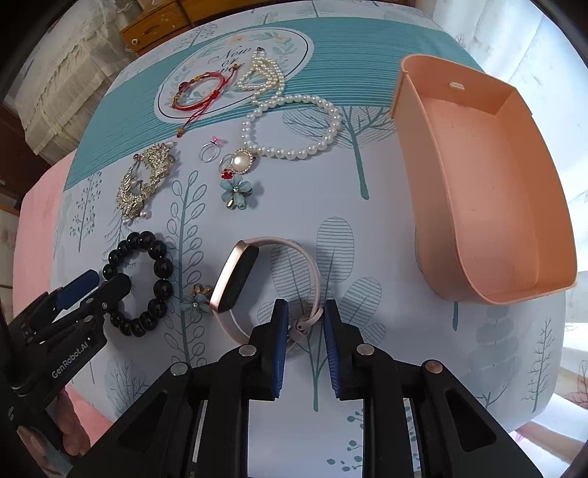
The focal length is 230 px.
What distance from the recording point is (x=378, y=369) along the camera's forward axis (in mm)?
65

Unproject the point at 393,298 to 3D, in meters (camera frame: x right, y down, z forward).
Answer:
(0.053, 0.027, 0.125)

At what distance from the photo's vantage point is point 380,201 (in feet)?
0.44

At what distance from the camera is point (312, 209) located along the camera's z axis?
0.458ft

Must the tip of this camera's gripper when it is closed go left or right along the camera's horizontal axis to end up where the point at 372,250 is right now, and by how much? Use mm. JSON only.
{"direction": "right", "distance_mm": 40}

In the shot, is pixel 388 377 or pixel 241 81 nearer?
pixel 388 377

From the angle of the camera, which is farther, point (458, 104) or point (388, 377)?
point (458, 104)

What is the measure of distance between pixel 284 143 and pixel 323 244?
0.08m

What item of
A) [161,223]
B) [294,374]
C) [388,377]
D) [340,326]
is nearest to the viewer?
[388,377]

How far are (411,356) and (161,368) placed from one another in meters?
0.18

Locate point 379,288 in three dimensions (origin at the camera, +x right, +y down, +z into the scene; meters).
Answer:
(0.045, 0.021, 0.127)

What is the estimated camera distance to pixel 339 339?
0.279 feet

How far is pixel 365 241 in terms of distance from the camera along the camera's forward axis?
0.13 m

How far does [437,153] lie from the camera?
8.8 cm

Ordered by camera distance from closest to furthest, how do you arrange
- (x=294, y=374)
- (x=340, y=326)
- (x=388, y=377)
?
(x=388, y=377) → (x=340, y=326) → (x=294, y=374)

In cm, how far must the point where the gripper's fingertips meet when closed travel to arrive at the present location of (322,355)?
2.7

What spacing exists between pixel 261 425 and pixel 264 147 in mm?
197

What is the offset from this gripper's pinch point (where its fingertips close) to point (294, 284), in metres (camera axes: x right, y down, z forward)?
(-0.006, -0.018, 0.004)

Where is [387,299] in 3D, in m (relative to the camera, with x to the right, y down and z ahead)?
(0.050, 0.027, 0.125)

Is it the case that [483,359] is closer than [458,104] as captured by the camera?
Yes

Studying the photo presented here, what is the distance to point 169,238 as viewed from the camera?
5.90 inches

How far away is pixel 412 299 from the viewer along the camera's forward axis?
0.404ft

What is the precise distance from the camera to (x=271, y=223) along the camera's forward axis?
0.14 meters

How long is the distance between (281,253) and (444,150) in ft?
0.47

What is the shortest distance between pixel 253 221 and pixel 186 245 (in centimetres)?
5.4

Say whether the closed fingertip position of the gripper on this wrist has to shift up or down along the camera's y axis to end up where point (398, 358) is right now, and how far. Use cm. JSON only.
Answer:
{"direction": "down", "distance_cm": 2.8}

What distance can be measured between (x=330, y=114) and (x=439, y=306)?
0.15 metres
